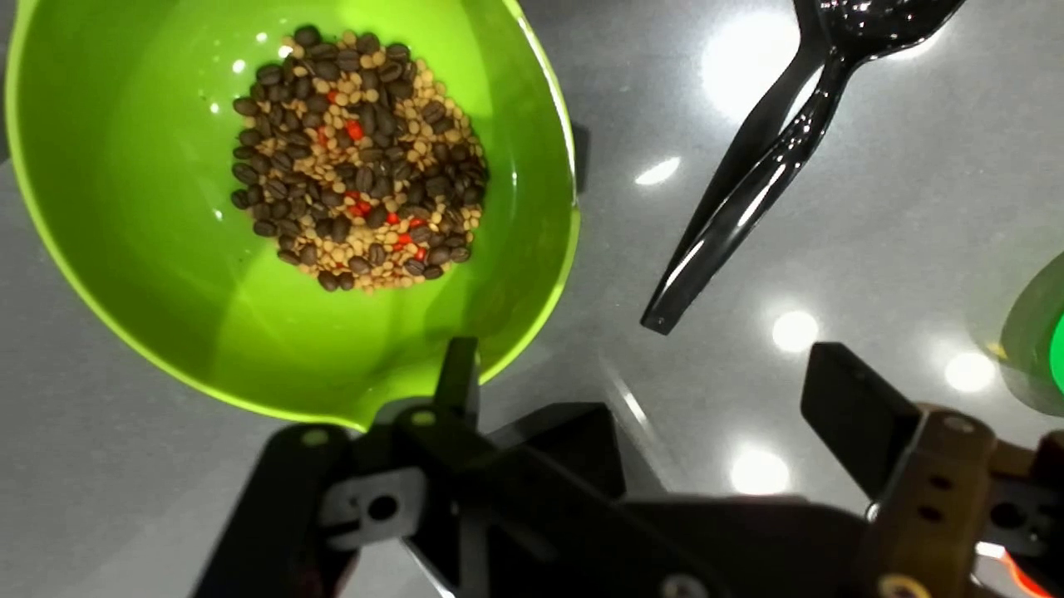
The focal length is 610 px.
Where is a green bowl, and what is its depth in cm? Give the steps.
Position in the image: (130, 71)
Edge pixels: (31, 214), (578, 214)
Apparent size = 578 − 31 = 547 px
True size ≈ 18.6 cm
Depth = focal length × true size ÷ apparent size = 610 × 18.6 ÷ 547 = 20.7 cm
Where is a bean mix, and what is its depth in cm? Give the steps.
Position in the image: (360, 169)
Edge pixels: (357, 287), (362, 34)
Apparent size = √((362 − 357)² + (287 − 34)²) = 253 px
True size ≈ 11.4 cm
Depth = focal length × true size ÷ apparent size = 610 × 11.4 ÷ 253 = 27.5 cm
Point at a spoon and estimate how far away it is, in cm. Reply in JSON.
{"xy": [874, 27], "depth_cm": 24.6}
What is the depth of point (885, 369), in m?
0.336
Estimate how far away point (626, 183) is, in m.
0.291
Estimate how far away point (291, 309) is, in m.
0.291
